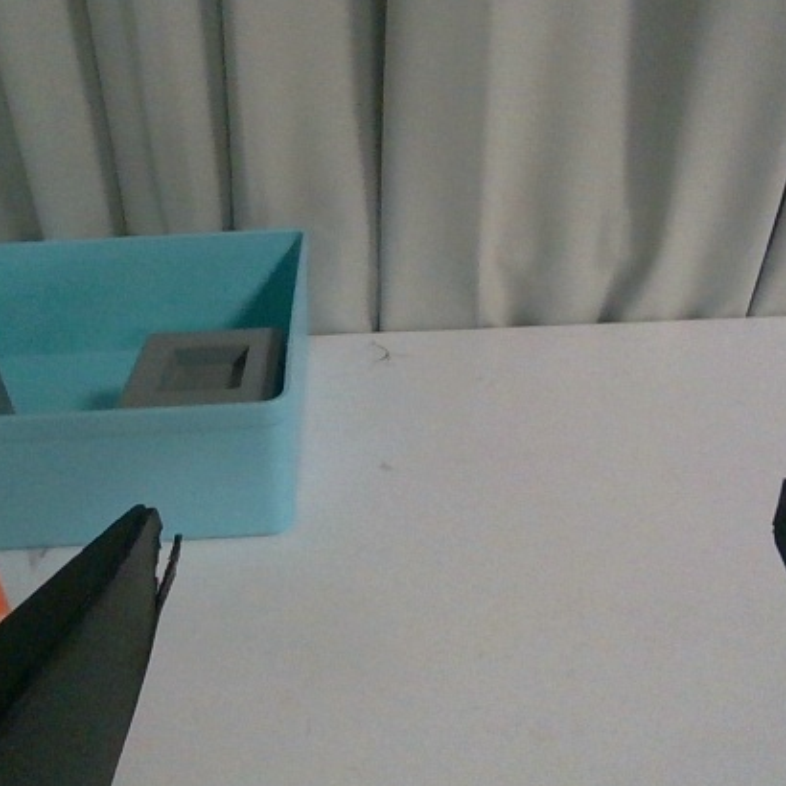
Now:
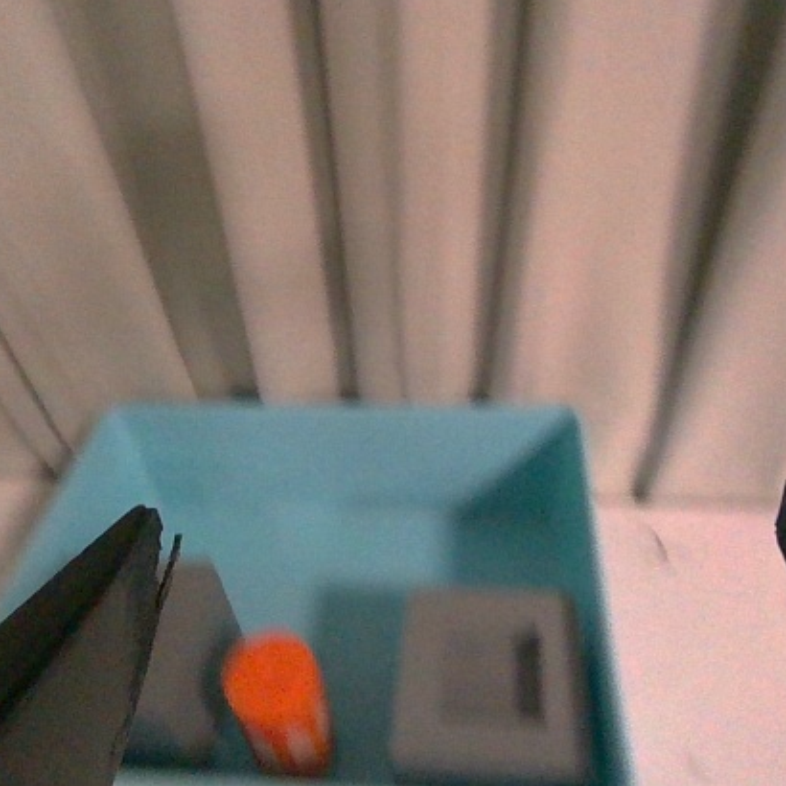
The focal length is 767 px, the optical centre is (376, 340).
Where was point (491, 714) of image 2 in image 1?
[201, 387]
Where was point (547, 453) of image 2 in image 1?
[281, 267]
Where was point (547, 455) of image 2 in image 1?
[281, 268]
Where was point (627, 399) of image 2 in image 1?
[346, 228]
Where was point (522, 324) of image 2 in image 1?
[248, 149]
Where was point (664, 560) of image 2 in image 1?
[385, 360]
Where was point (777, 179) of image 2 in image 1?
[405, 10]
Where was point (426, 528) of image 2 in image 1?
hidden
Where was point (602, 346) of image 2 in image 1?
[317, 174]
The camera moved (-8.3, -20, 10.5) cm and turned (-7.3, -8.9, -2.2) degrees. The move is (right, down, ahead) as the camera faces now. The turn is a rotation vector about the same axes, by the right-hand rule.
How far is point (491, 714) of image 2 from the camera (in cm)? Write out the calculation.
In image 1: (201, 387)
Lens distortion: small
Corrected for the turn = (201, 387) rotated by (7.3, 8.9, 2.2) degrees = (323, 285)
Parallax in y = 285 - 714 = -429 px
Pixels from centre = 285 - 340 = -55 px
Depth = (focal length × move down - pixels from centre × move ahead) / parallax = (767 × (-20) - (-55) × 10.5) / (-429) = (-15340 - (-577.5)) / (-429) = -14762.5 / (-429) = 34.4 cm
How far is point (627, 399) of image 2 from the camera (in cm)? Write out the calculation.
In image 1: (346, 228)
Lens distortion: small
Corrected for the turn = (346, 228) rotated by (7.3, 8.9, 2.2) degrees = (473, 126)
Parallax in y = 126 - 399 = -273 px
Pixels from centre = 126 - 340 = -214 px
Depth = (focal length × move down - pixels from centre × move ahead) / parallax = (767 × (-20) - (-214) × 10.5) / (-273) = (-15340 - (-2247)) / (-273) = -13093 / (-273) = 48.0 cm
